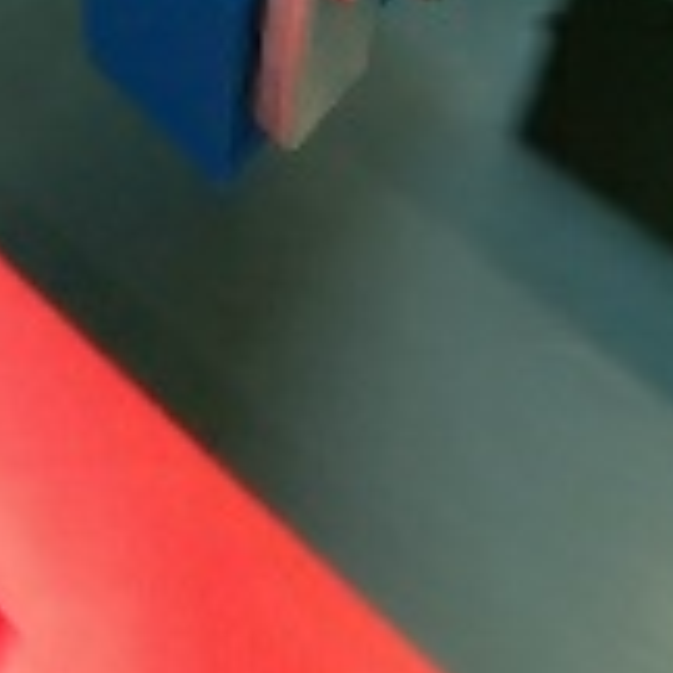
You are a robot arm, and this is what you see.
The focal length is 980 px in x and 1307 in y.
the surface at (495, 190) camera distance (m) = 0.235
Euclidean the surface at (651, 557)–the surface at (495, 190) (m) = 0.068
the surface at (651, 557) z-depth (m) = 0.205
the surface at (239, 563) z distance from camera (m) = 0.133
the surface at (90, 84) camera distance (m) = 0.227
